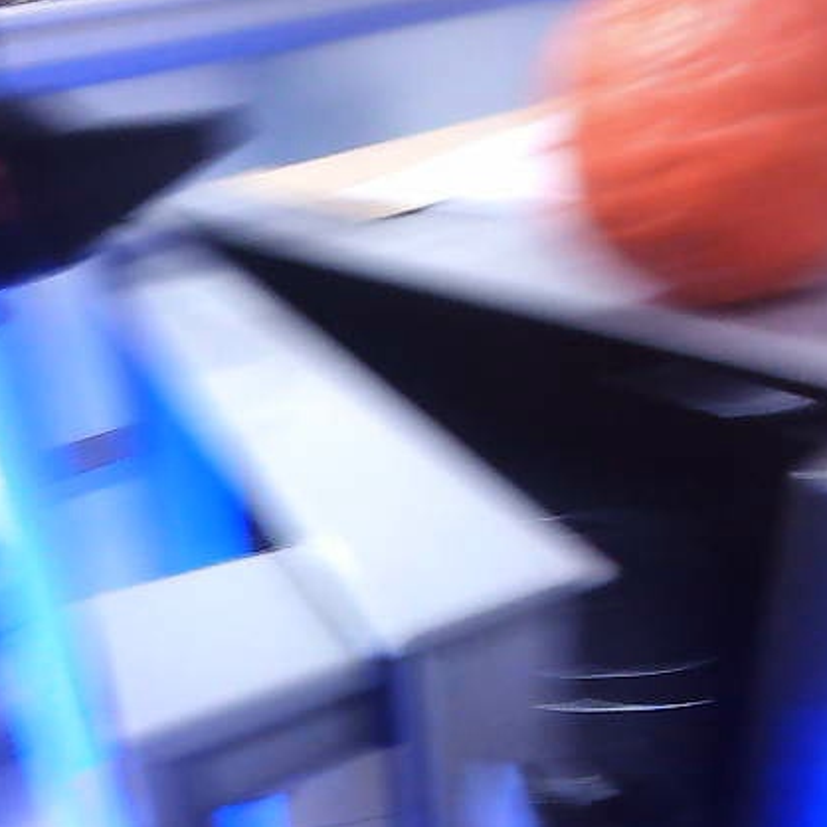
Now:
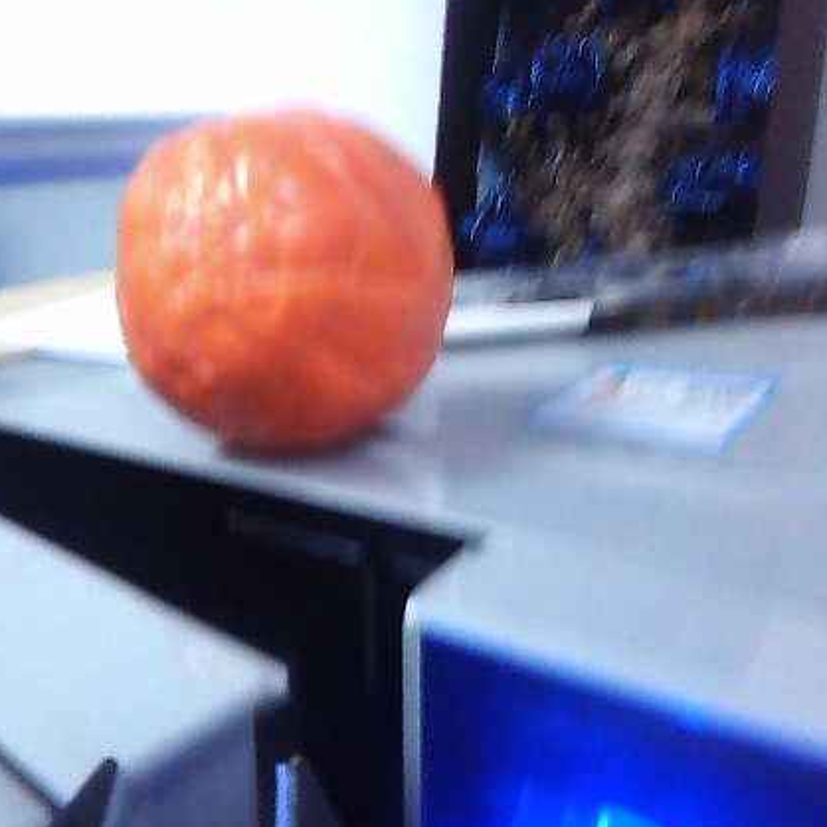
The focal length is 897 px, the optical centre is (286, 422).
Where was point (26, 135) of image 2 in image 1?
out of view
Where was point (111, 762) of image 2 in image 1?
moved
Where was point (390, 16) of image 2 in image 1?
out of view
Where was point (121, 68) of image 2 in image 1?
out of view
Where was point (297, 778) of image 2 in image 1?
on the gripper
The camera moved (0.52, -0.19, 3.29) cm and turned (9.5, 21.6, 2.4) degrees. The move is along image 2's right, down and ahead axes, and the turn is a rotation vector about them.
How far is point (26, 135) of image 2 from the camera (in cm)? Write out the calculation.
Match in image 1: out of view, so can't triangulate
Estimated depth: about 63.8 cm
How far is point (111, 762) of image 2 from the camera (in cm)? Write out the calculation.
Match in image 1: it moved, so can't triangulate
Estimated depth: about 9.2 cm
